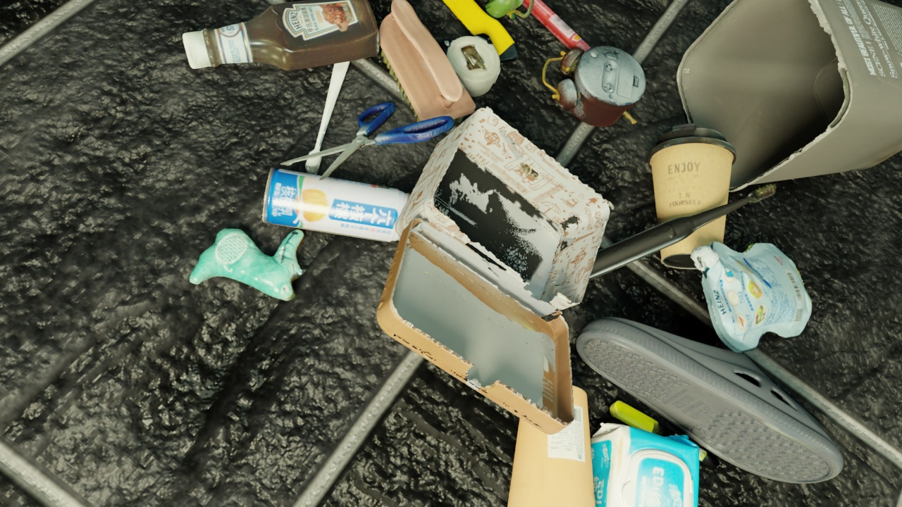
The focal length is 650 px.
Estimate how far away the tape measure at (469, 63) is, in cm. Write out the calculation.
Edges: (458, 37), (488, 91)
Real size parallel to the image plane ≈ 7.0 cm
Apparent size = √((488 − 458)² + (91 − 37)²) = 62 px
Depth = focal length × real size / apparent size = 650 × 7.0 / 62 = 73.4 cm
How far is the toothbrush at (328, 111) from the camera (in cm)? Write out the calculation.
Edges: (342, 62), (310, 173)
Real size parallel to the image plane ≈ 12.3 cm
Apparent size = √((342 − 310)² + (173 − 62)²) = 116 px
Depth = focal length × real size / apparent size = 650 × 12.3 / 116 = 68.9 cm
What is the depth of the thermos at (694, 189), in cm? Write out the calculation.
Edges: (694, 125), (674, 268)
Real size parallel to the image plane ≈ 15.8 cm
Apparent size = √((694 − 674)² + (268 − 125)²) = 144 px
Depth = focal length × real size / apparent size = 650 × 15.8 / 144 = 71.3 cm
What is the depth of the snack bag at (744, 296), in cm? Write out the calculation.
Edges: (712, 242), (747, 351)
Real size parallel to the image plane ≈ 11.7 cm
Apparent size = √((747 − 712)² + (351 − 242)²) = 114 px
Depth = focal length × real size / apparent size = 650 × 11.7 / 114 = 66.7 cm
